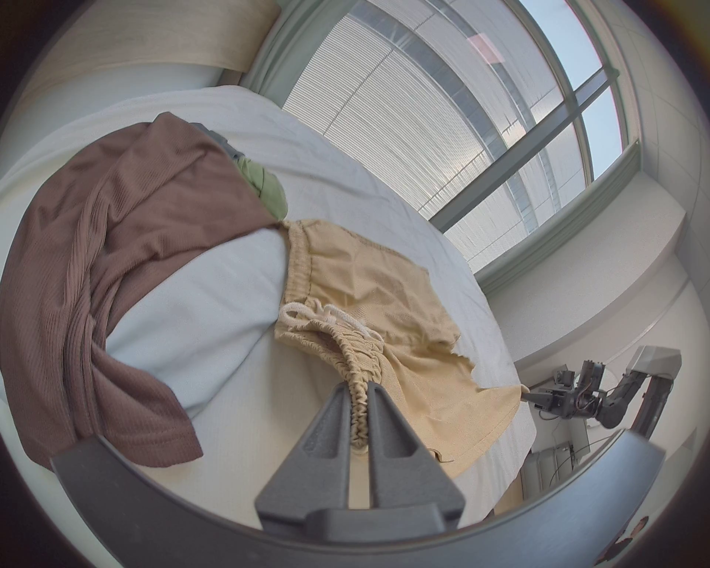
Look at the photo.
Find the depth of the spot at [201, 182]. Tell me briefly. The camera sees the spot at [201, 182] at a depth of 17.0cm.
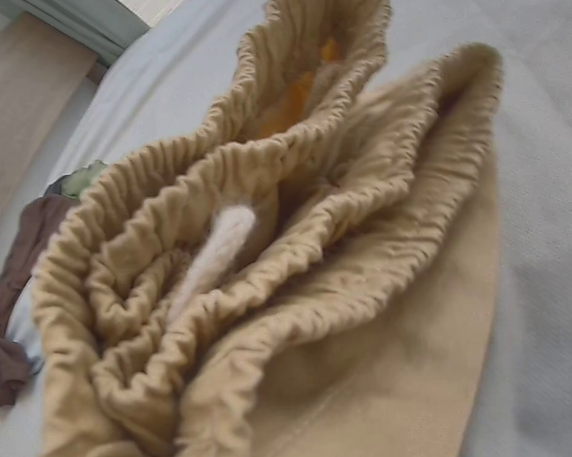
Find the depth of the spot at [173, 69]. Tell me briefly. The camera sees the spot at [173, 69] at a depth of 51.9cm.
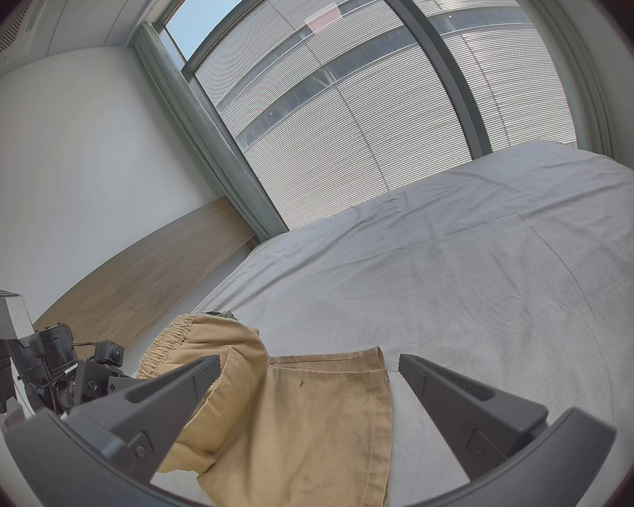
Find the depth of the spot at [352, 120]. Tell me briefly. The camera sees the spot at [352, 120] at a depth of 98.2cm.
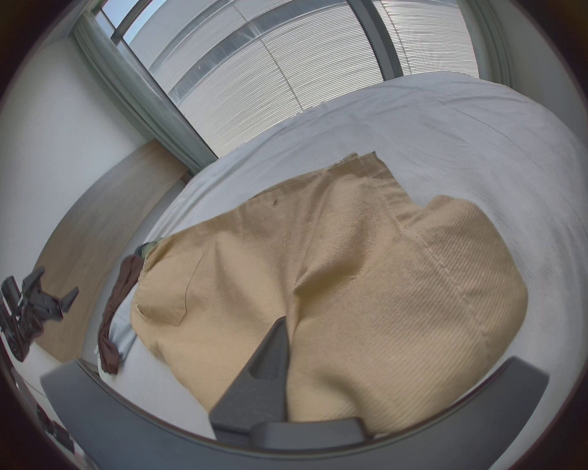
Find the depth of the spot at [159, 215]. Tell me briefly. The camera sees the spot at [159, 215] at a depth of 84.9cm.
